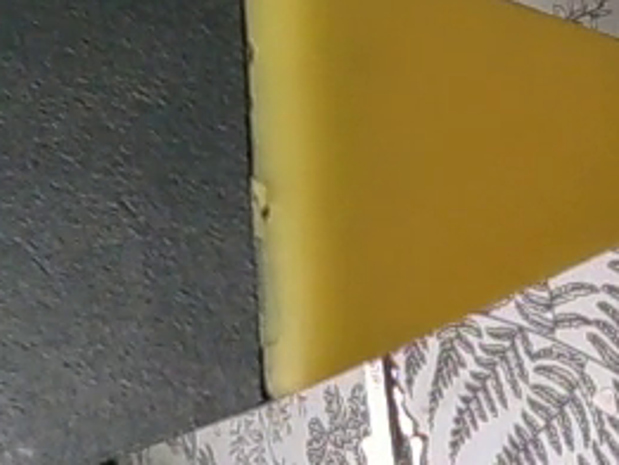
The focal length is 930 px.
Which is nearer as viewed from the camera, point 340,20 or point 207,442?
point 340,20

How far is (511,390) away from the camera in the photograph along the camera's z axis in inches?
9.17

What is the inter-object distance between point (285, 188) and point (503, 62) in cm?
1.9

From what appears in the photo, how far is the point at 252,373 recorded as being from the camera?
0.070m

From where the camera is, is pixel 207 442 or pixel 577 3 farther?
pixel 207 442

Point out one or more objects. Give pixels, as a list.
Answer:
- key (406, 447)

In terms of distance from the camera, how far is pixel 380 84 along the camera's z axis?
0.065 metres

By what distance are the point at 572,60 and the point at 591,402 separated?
0.151m

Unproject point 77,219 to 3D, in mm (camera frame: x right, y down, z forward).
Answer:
(-17, -1, 72)

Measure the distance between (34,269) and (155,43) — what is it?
20 mm

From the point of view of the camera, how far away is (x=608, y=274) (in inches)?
8.11

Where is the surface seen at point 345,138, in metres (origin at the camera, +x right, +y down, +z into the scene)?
(0.003, -0.006, 0.064)

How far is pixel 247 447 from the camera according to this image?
36.2cm

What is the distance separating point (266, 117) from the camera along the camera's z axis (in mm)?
66

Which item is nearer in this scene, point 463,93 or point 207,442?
point 463,93

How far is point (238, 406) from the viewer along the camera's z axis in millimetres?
71

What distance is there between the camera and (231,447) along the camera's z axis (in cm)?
37.5

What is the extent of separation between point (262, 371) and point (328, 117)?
0.020 meters
